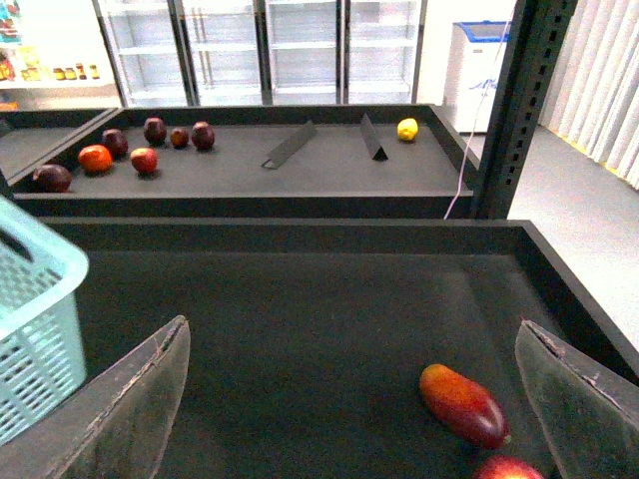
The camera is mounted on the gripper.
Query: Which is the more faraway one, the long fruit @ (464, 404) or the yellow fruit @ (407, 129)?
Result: yellow fruit
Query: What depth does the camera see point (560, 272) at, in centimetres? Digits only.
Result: 67.3
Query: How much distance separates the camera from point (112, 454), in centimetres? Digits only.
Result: 6.9
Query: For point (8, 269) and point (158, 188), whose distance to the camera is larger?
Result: point (158, 188)
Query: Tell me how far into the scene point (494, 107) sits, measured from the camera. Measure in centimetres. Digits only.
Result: 74.2
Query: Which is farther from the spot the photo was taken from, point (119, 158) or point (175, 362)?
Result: point (119, 158)
